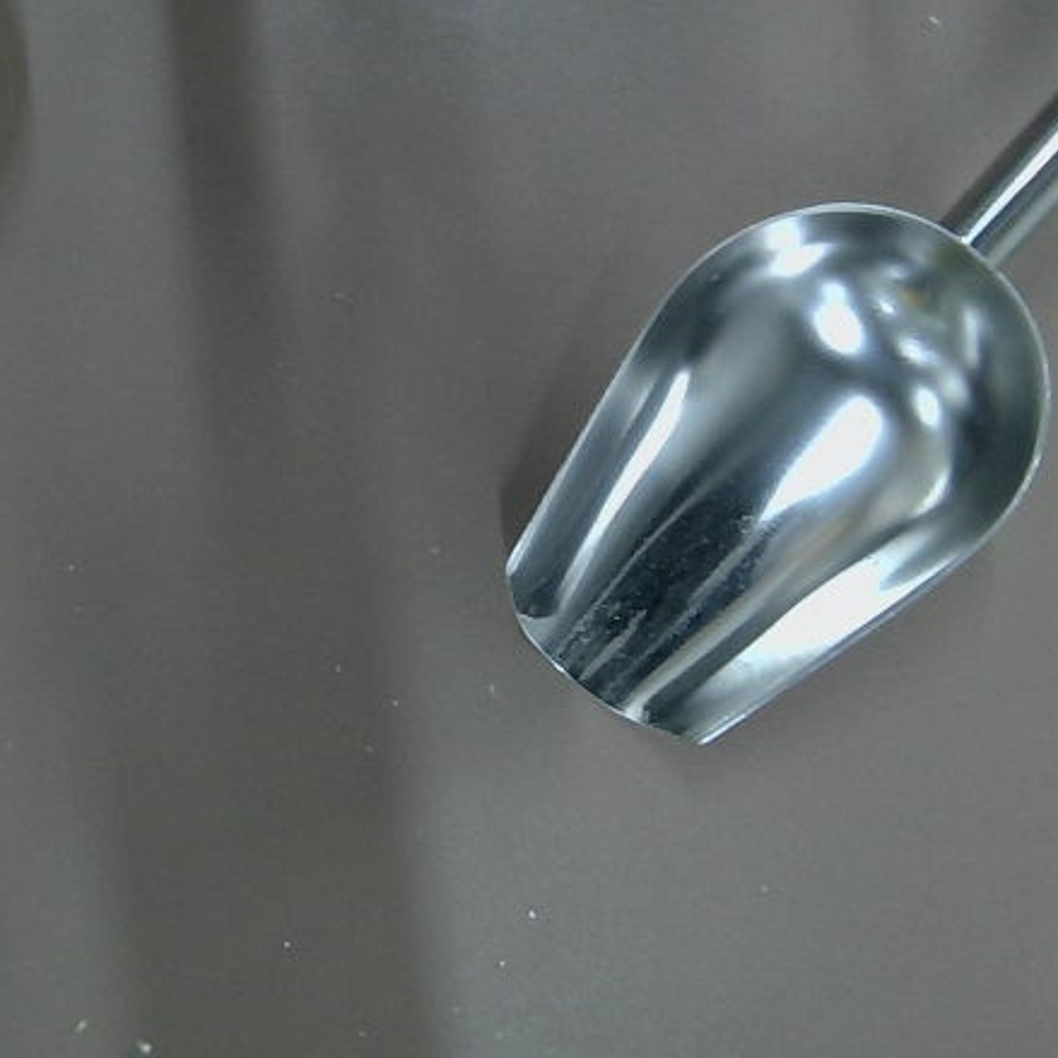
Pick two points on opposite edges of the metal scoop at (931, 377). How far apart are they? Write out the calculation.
True size ≈ 8.7 cm
Endpoints: (810, 207), (1018, 497)
Apparent size = sqrt((1018 - 810)^2 + (497 - 207)^2) = 357 px
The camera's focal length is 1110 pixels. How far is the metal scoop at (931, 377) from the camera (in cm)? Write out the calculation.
Distance = focal length * true size / apparent size = 1110 * 8.7 / 357 = 27.1 cm
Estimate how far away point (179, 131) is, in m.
0.324
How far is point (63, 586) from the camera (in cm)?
32.4
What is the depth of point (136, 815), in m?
0.322
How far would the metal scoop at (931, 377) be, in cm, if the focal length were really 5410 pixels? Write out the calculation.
Distance = focal length * true size / apparent size = 5410 * 8.7 / 357 = 131.8 cm
